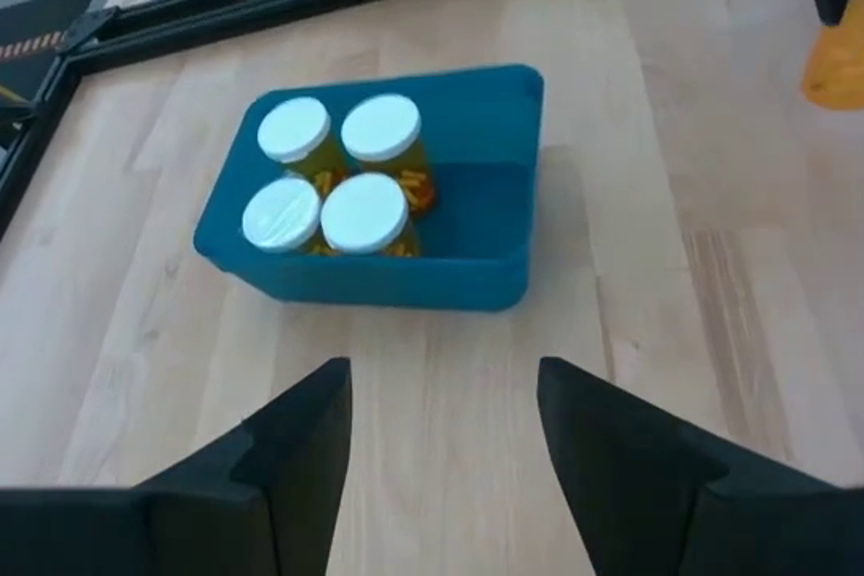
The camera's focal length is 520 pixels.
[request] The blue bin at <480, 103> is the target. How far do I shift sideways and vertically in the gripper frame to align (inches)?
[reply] right 1.4 inches, up 2.2 inches
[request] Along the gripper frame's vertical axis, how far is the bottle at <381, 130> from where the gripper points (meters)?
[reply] up 0.042 meters
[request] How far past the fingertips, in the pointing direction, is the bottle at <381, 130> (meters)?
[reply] 0.198 meters
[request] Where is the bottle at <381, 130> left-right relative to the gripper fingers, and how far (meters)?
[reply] left 0.022 meters
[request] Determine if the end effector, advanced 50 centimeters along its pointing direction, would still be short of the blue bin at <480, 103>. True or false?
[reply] false
